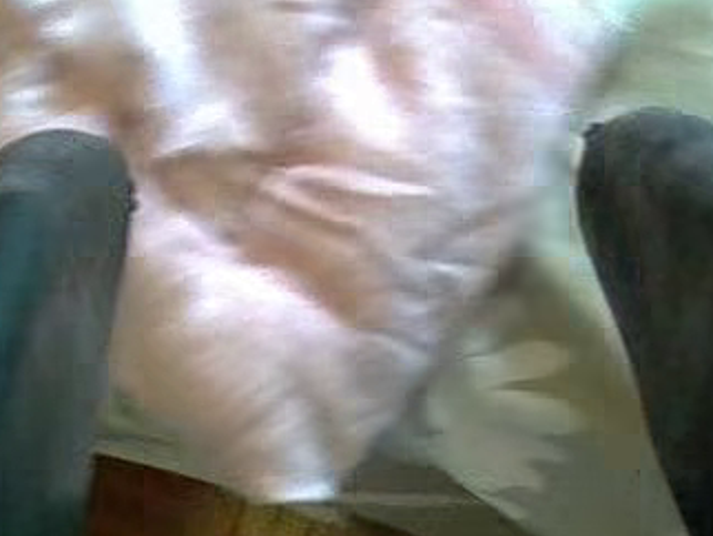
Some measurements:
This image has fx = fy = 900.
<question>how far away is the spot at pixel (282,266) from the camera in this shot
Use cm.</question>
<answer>Maybe 16.6 cm.</answer>
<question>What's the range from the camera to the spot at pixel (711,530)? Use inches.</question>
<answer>Roughly 3.0 in.</answer>
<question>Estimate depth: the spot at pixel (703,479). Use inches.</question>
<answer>Roughly 3.0 in from the viewpoint.</answer>
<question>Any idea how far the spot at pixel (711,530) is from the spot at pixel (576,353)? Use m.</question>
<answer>Around 0.104 m.</answer>
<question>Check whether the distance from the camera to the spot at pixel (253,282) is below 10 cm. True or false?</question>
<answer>false</answer>
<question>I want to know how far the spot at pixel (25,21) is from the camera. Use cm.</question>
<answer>It's roughly 16.9 cm from the lens.</answer>
